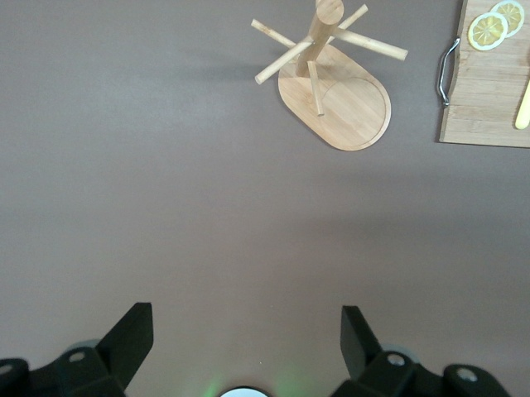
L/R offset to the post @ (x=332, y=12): 0.068 m to the right.
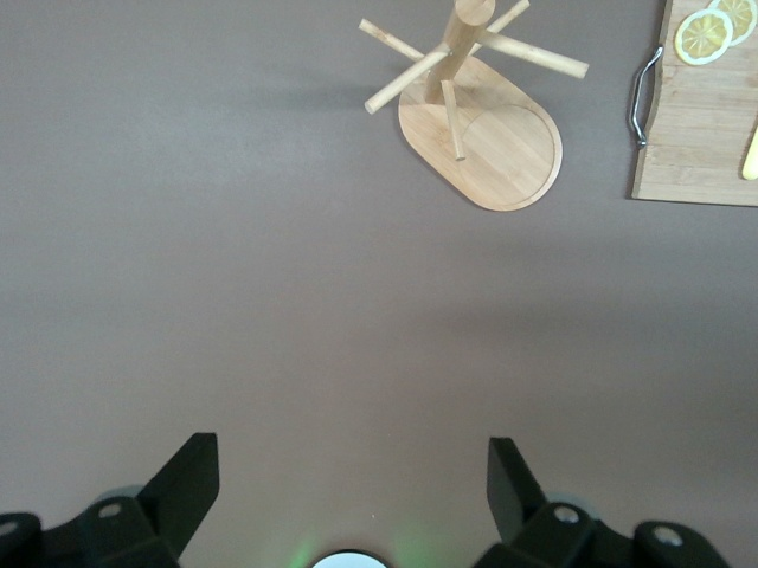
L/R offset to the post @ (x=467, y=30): 0.064 m to the right.
